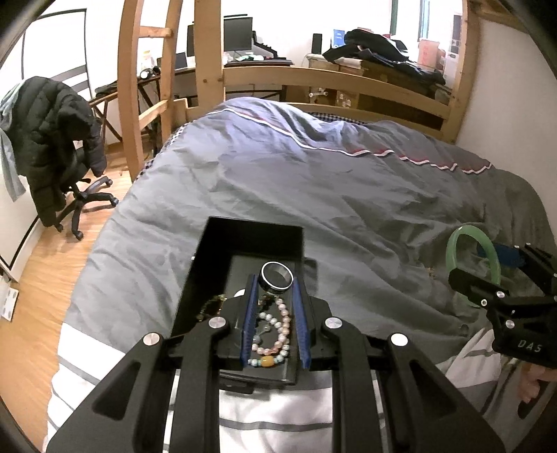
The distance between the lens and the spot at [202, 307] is 23.4 centimetres.
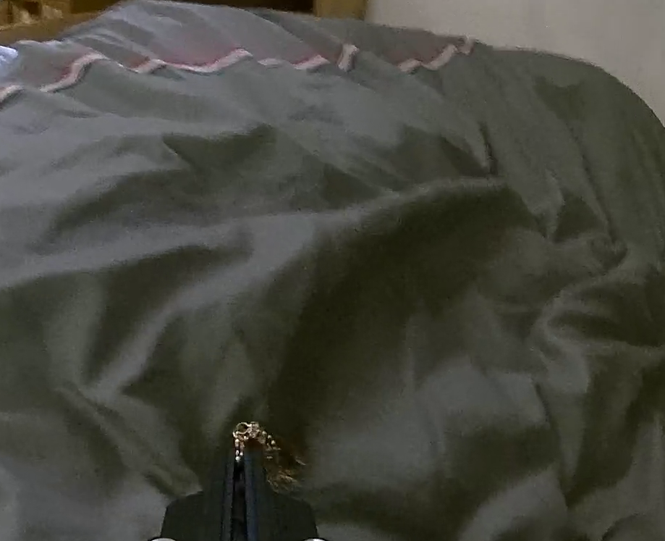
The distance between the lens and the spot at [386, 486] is 12.9 centimetres.
